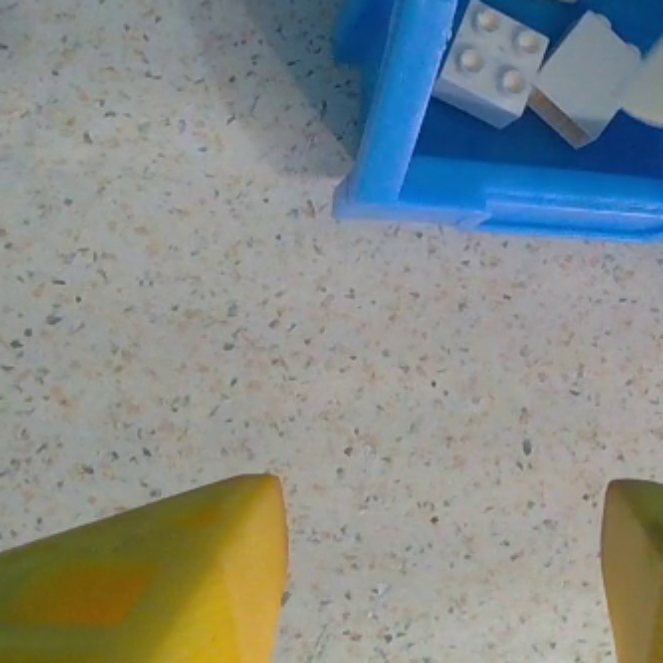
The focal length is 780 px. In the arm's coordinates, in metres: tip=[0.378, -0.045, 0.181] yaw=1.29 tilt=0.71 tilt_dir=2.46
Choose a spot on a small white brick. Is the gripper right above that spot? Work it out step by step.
Small white brick: at (492, 62)
Spot straight below the gripper: (276, 424)
Gap right in the picture ≈ 0.066 m
Gap up in the picture ≈ 0.122 m
Picture right, in the arm's axes = (cos(yaw), sin(yaw)) = (cos(1.29), sin(1.29)) = (0.277, 0.961)
Picture up, in the arm's axes = (-sin(yaw), cos(yaw)) = (-0.961, 0.277)
Move = gap right × picture right + gap up × picture up = 0.066 × (0.277, 0.961) + 0.122 × (-0.961, 0.277) = (-0.099, 0.097) m
New position = tip + move = (0.378, -0.045) + (-0.099, 0.097) = (0.279, 0.052) m
Length of the move = √((-0.099)² + 0.097²) = 0.139 m
Lined up (within 0.02 m)? 0.139 ≥ 0.02, so no
